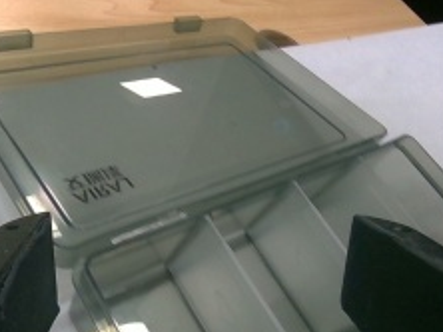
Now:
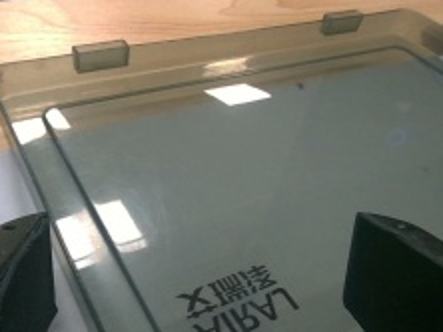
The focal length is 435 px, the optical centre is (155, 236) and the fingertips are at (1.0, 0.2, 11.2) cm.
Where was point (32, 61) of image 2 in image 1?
out of view
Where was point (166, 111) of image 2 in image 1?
[60, 80]
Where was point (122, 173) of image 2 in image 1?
[30, 119]
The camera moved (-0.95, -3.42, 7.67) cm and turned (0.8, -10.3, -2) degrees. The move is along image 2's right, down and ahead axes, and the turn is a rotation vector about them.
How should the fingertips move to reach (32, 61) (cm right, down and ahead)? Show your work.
Match in image 1: out of view, so can't triangulate
Estimated depth ~ 14.3 cm
Right of the camera = (x - centre x) * depth / focal length = (32 - 155) * 14.3 / 435 = -4.0 cm
Down from the camera = (y - centre y) * depth / focal length = (61 - 236) * 14.3 / 435 = -5.8 cm
Offset = (right, down, depth) - fingertips = (-4.0, -5.8, 14.3) - (1.0, 0.2, 11.2) = (-5.0, -6.0, 3.1) cm
Is that point where the fingertips would close? no
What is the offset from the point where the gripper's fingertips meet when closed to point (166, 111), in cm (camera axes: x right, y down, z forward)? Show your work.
Match in image 1: (60, 80)
Lens distortion: small
Corrected for the turn = (60, 80) rotated by (-0.8, 10.3, 2) degrees = (145, 88)
Shift in y = 88 - 111 = -23 px
Pixels from centre = 88 - 236 = -148 px
Depth = (focal length * move down - pixels from centre * move ahead) / shift = (435 * (-3.42) - (-148) * 7.67) / (-23) = (-1487.7 - (-1135.16)) / (-23) = -352.54 / (-23) = 15.3 cm
Right of the camera = (x - centre x) * depth / focal length = (166 - 155) * 15.3 / 435 = 0.4 cm
Down from the camera = (y - centre y) * depth / focal length = (111 - 236) * 15.3 / 435 = -4.4 cm
Offset = (right, down, depth) - fingertips = (0.4, -4.4, 15.3) - (1.0, 0.2, 11.2) = (-0.6, -4.6, 4.1) cm
Is that point where the fingertips would close? no
